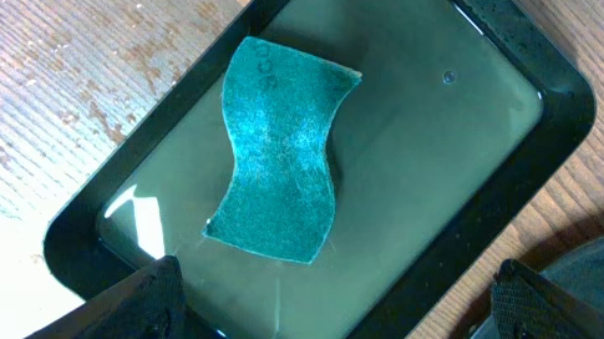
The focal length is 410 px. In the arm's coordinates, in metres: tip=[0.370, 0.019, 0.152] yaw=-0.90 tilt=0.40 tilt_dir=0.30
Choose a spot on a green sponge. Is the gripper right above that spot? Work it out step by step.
Green sponge: at (277, 148)
Where the gripper would land: (300, 176)
Gap right in the picture: about -0.013 m
Gap up in the picture: about 0.016 m
Picture right, in the arm's axes = (cos(yaw), sin(yaw)) = (cos(-0.90), sin(-0.90)) = (0.622, -0.783)
Picture up, in the arm's axes = (-sin(yaw), cos(yaw)) = (0.783, 0.622)
Move = gap right * picture right + gap up * picture up = -0.013 * (0.622, -0.783) + 0.016 * (0.783, 0.622) = (0.004, 0.020) m
Goal = tip + move = (0.370, 0.019) + (0.004, 0.020) = (0.374, 0.039) m
Distance to move = sqrt(0.004^2 + 0.020^2) = 0.02040 m
Lined up (within 0.02 m)? 0.02040 >= 0.02, so no
